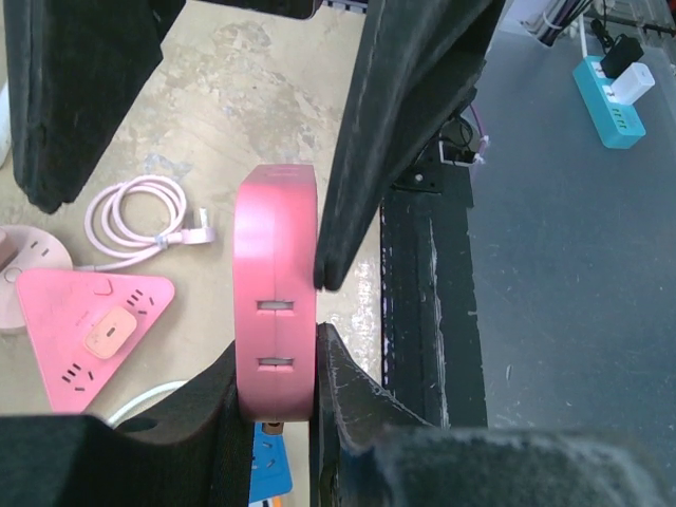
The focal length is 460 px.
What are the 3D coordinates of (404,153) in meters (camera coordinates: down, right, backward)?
(-0.022, 0.014, -0.099)

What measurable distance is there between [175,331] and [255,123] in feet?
0.947

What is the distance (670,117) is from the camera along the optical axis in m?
0.778

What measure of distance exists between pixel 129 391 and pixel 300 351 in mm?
397

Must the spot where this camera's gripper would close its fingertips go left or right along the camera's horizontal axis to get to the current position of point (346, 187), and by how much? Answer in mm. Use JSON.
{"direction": "right", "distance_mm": 17}

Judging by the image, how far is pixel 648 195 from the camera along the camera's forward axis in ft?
2.243

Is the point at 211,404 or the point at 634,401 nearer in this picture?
the point at 211,404

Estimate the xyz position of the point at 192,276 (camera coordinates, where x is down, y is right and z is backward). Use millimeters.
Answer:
(24, -157, -481)

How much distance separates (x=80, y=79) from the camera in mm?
91

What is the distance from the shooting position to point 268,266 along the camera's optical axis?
8.2 centimetres

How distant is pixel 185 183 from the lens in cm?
52.7

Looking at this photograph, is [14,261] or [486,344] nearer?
[14,261]

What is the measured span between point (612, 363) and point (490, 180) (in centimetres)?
27.0

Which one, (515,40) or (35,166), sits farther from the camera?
(515,40)

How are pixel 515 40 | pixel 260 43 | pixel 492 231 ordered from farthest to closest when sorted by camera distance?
pixel 515 40, pixel 260 43, pixel 492 231

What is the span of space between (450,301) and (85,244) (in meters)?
0.409

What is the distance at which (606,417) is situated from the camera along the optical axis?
0.515 m

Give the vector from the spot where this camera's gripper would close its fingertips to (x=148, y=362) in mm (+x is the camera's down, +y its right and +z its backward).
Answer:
(81, -170, -285)

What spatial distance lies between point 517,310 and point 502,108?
12.76 inches

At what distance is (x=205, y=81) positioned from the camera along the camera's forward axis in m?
0.599

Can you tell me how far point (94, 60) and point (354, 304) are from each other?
1.421 ft

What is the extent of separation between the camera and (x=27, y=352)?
1.349ft

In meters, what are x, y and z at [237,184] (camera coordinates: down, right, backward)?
(-0.083, -0.122, -0.542)

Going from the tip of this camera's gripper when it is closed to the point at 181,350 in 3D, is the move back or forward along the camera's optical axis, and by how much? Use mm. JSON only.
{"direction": "forward", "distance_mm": 298}

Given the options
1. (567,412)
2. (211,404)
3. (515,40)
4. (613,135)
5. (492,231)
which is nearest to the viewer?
(211,404)

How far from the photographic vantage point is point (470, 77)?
0.368 feet

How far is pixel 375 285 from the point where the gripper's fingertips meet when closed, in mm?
383
